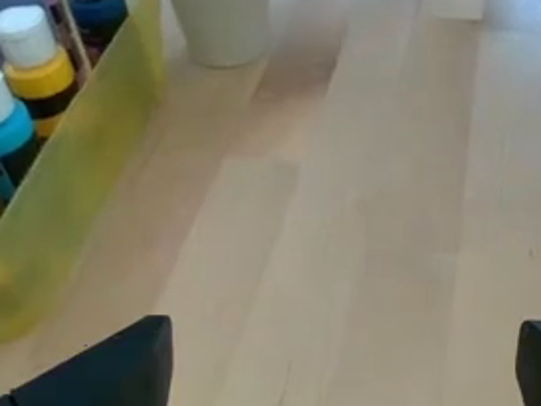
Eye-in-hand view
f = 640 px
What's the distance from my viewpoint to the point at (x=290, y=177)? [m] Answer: 0.370 meters
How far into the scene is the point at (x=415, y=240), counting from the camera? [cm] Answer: 32.7 centimeters
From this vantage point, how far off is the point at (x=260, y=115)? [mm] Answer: 414 millimeters
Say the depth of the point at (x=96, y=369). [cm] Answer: 8.2 centimeters
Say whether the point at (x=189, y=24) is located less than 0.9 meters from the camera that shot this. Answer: Yes
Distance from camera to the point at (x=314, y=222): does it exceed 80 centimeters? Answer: No
